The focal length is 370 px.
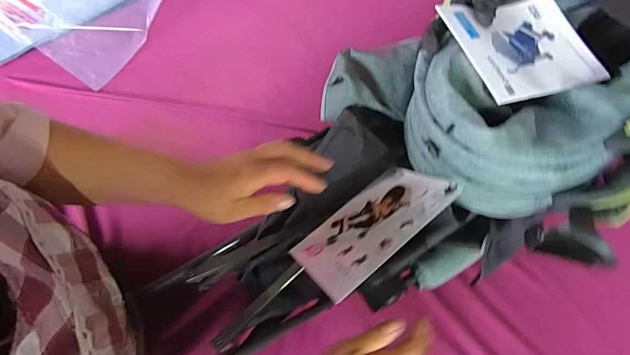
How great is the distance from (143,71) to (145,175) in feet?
1.412

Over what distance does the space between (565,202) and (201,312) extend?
53.6cm

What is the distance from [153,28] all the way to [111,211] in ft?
1.282

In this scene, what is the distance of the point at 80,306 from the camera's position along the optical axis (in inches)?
10.62

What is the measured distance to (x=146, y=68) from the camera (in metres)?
0.723

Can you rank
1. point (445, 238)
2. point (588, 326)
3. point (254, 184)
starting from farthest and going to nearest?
point (588, 326)
point (445, 238)
point (254, 184)

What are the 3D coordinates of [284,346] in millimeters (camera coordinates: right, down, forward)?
(-49, 267, 586)

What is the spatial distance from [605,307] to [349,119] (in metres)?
0.561

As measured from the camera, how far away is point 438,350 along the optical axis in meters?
0.611

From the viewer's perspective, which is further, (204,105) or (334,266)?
(204,105)

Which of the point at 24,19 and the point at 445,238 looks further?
the point at 24,19

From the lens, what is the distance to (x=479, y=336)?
61.4 cm

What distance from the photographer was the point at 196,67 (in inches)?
29.09

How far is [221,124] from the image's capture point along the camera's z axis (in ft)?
2.310

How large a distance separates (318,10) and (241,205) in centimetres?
58.8

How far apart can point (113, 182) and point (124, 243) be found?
0.293 m

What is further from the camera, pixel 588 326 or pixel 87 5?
pixel 87 5

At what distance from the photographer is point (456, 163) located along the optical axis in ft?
1.441

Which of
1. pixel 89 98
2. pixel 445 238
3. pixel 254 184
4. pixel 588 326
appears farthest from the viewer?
pixel 89 98

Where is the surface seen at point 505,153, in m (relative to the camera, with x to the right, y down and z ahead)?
(0.202, -0.025, 0.392)

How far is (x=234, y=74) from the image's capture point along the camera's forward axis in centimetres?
74.1

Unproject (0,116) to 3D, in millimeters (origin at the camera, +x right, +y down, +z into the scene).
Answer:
(-286, -56, 329)

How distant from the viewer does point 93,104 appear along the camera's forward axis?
0.685 metres
